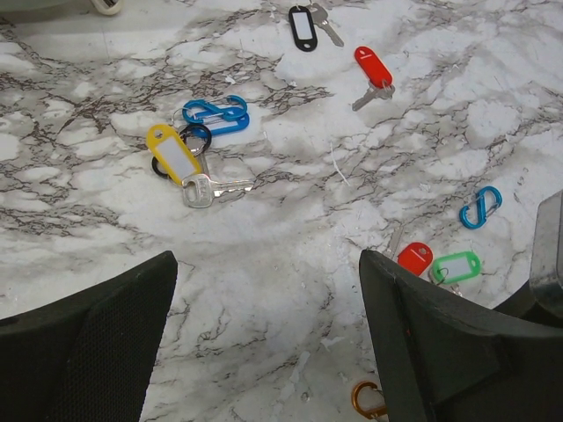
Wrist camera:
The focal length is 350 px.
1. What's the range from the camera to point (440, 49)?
Close to 36.0 cm.
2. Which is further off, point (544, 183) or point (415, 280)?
Point (544, 183) is further away.
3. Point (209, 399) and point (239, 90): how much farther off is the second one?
It's 7.0 cm farther away.
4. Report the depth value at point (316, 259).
About 26.2 cm.
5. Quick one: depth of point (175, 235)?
Approximately 24.3 cm.
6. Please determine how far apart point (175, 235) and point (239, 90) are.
About 13.3 cm, straight-line.
